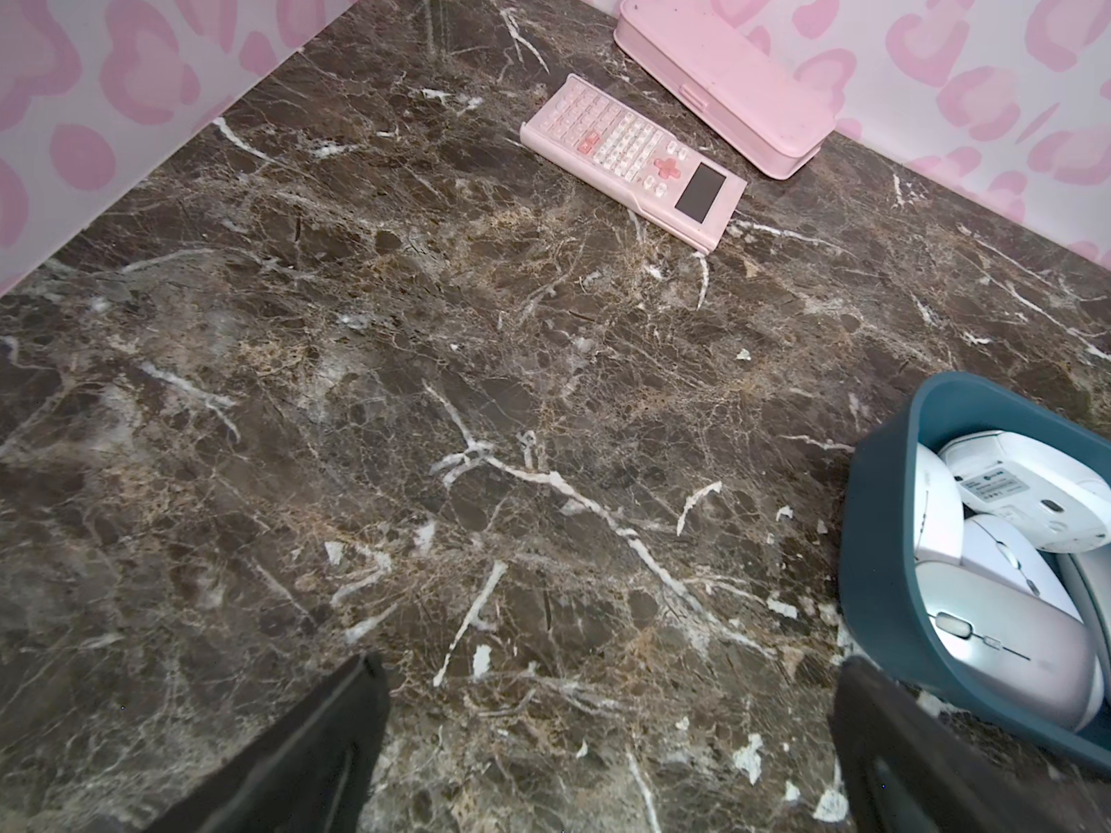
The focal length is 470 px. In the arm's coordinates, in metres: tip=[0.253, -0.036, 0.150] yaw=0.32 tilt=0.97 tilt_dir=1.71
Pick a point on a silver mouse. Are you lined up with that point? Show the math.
Silver mouse: pixel (1109, 585)
Where the gripper would land if lowered vertically: (530, 675)
Offset right in the image ~ 0.344 m
Offset up in the image ~ 0.042 m
Image right, in the arm's axes = (cos(yaw), sin(yaw)) = (cos(0.32), sin(0.32)) = (0.949, 0.315)
Image up, in the arm's axes = (-sin(yaw), cos(yaw)) = (-0.315, 0.949)
Move = offset right * image right + offset up * image up = 0.344 * (0.949, 0.315) + 0.042 * (-0.315, 0.949) = (0.313, 0.148) m
Target = tip + move = (0.253, -0.036) + (0.313, 0.148) = (0.566, 0.112) m
Distance to move = sqrt(0.313**2 + 0.148**2) = 0.346 m
Lined up (within 0.02 m)? 0.346 >= 0.02, so no
